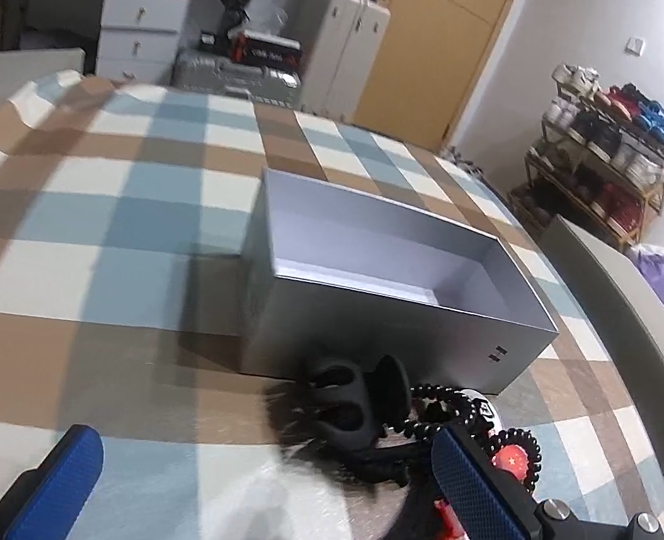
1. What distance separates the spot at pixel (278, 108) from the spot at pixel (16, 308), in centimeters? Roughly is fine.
49
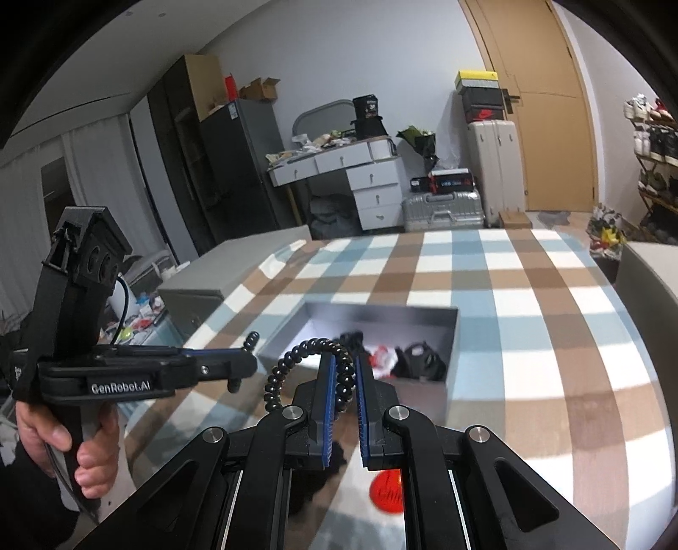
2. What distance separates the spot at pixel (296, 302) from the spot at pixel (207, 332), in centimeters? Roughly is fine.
18
